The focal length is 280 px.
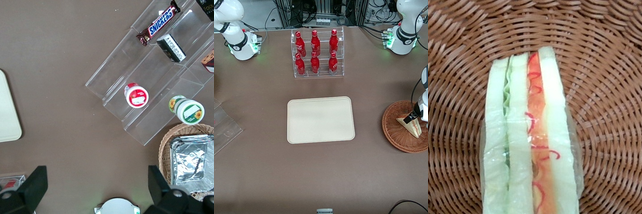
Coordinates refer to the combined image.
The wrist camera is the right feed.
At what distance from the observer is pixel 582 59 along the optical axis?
0.227m

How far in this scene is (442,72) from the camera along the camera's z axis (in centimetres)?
23.0

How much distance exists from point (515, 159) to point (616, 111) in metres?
0.111

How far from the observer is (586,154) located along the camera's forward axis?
23.0 centimetres

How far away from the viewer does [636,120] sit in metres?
0.226

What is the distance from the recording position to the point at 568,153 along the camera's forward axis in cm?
15.2

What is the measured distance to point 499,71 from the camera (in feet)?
0.635

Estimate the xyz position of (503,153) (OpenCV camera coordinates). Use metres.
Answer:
(-0.017, 0.026, 0.153)

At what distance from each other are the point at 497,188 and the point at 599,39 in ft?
0.470

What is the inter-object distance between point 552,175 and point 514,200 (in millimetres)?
24

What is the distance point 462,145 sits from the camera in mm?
236

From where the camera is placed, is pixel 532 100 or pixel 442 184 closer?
pixel 532 100

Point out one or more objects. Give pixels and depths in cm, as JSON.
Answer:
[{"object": "sandwich", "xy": [531, 178], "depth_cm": 14.4}]

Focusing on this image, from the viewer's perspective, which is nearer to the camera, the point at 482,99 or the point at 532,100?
the point at 532,100

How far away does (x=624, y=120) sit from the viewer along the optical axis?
227mm

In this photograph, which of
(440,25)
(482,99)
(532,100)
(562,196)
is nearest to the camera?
(562,196)

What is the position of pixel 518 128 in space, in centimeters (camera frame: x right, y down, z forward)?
(-0.9, 1.2, 16.0)

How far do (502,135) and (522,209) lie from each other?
0.143 feet
